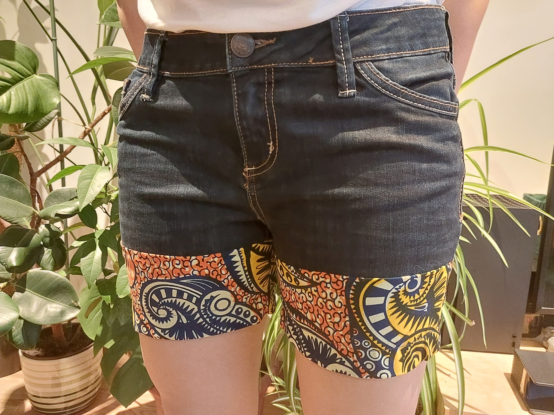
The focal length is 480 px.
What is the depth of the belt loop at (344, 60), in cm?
39.4
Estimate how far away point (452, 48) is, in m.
0.45
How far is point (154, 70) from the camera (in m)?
0.46
